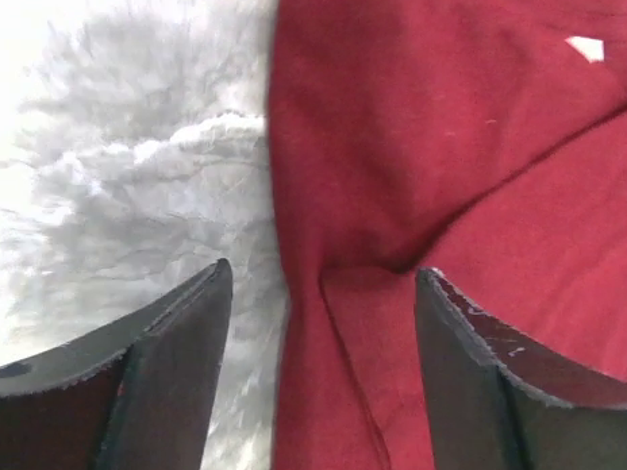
Estimate how far from the lens the spot at pixel <573, 292> is. Tell me briefly.
=> Roughly 9.2 inches.
Of the two, the spot at pixel <464, 58> and the spot at pixel <593, 65>, which one is farther back? Answer in a sentence.
=> The spot at pixel <593, 65> sits farther back.
the spot at pixel <618, 64> or the spot at pixel <212, 77> nearer to camera
Answer in a sentence.
=> Pretty sure it's the spot at pixel <212, 77>.
Length of the straight line joining the spot at pixel <561, 42> and the spot at pixel <212, 77>? Answer in a sentence.
=> I'd say 5.3 inches.
Give the depth of the spot at pixel <523, 66> relative to the camera. Tell me briefly.
=> 7.4 inches or so.
What depth does the camera see the spot at pixel <561, 42> at? Answer in a sentence.
=> The spot at pixel <561, 42> sits about 7.7 inches away.
